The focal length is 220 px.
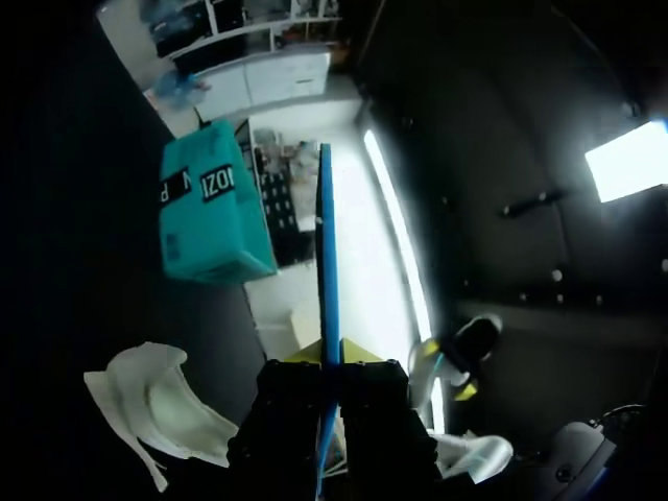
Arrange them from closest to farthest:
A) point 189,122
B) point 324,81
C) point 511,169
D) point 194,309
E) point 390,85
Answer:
1. point 194,309
2. point 511,169
3. point 189,122
4. point 324,81
5. point 390,85

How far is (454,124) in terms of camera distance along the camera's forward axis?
7.155 ft

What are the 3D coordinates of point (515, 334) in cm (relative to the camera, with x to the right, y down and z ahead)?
(233.9, 101.8, 201.8)

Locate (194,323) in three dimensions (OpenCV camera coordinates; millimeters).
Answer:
(-279, 133, 360)

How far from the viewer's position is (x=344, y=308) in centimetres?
311.0

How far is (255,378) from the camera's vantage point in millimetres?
590

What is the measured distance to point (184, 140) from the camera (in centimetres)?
32.5

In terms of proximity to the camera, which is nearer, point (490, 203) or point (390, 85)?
point (490, 203)

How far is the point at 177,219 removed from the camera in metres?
0.31

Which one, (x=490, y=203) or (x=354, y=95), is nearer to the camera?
(x=490, y=203)

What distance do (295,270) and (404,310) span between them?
178.3 cm

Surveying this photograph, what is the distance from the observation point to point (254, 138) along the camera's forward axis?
288.0 centimetres

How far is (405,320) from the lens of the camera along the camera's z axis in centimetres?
328.1

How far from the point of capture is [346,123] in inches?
138.95

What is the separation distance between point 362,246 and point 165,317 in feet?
10.08

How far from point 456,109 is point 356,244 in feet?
7.94

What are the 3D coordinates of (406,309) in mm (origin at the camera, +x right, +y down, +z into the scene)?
(1132, 844, 3300)

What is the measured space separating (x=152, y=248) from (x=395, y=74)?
13.746 ft

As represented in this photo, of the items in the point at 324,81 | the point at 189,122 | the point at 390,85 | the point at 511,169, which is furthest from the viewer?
the point at 390,85

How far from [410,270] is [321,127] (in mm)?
2816

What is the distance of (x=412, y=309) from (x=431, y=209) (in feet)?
5.33

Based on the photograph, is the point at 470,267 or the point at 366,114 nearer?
the point at 470,267

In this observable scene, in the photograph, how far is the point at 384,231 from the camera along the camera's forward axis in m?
3.36
